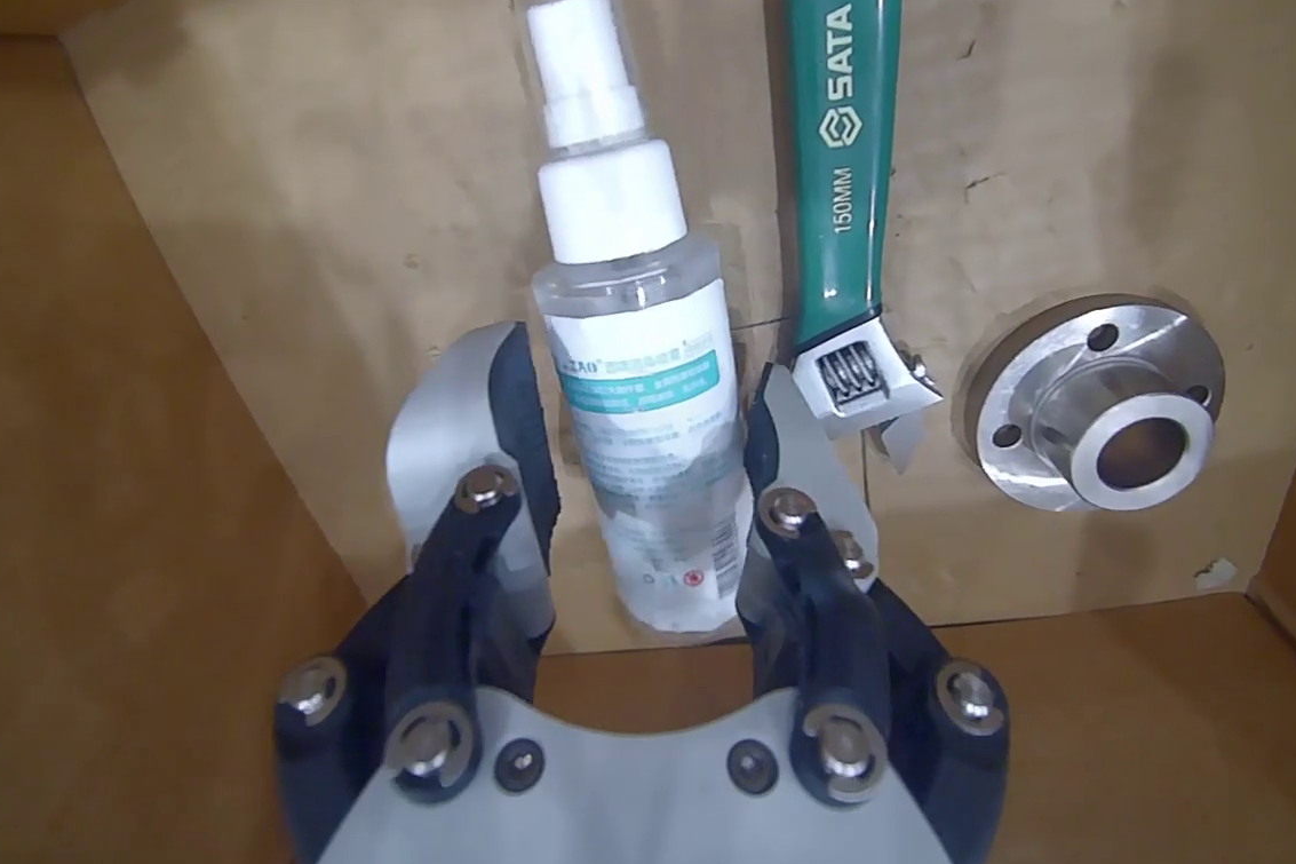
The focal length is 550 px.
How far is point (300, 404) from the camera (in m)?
0.162
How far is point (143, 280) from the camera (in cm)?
14.2
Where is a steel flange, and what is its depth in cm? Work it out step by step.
Pixel: (1094, 419)
Opposite edges: (955, 400), (1221, 404)
Size in the image = √((1221 - 955)² + (404 - 400)²) = 266 px
Actual size ≈ 5.8 cm
Depth = focal length · actual size / size in the image = 550 · 5.8 / 266 = 12.0 cm
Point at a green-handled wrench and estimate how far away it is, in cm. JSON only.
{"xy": [845, 111], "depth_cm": 10.0}
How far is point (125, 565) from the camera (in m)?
0.127
